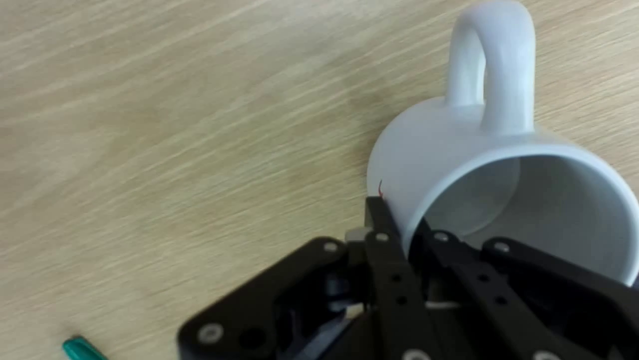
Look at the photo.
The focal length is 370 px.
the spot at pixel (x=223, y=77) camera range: 0.23 meters.
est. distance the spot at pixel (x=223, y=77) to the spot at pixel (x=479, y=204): 0.18 meters.
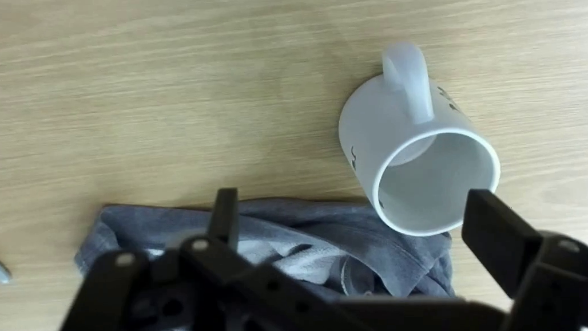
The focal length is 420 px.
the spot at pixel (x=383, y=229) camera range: 0.41 meters.
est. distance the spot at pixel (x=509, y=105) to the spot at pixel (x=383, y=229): 0.16 meters.
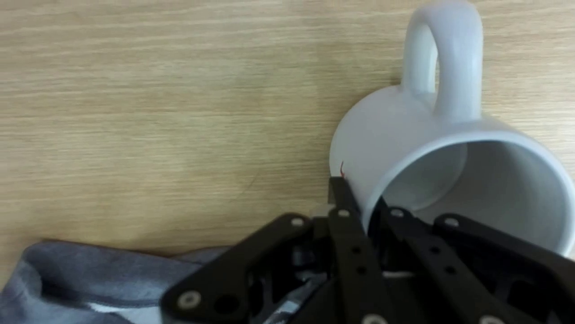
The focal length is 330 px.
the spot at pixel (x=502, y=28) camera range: 0.21 meters.
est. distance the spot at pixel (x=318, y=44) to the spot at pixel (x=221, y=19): 0.06 meters.
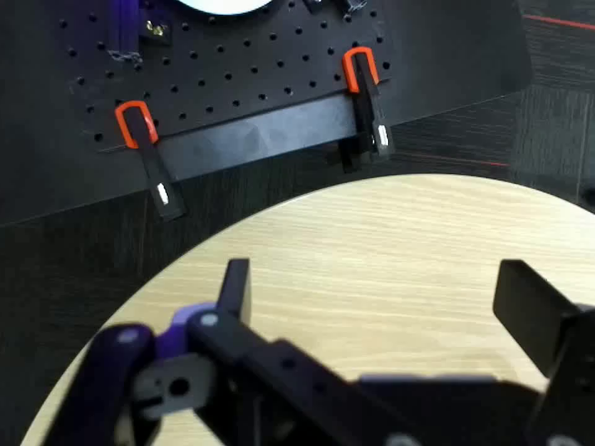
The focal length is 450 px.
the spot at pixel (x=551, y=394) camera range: 0.08 meters.
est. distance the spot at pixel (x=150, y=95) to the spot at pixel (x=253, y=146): 0.11 meters.
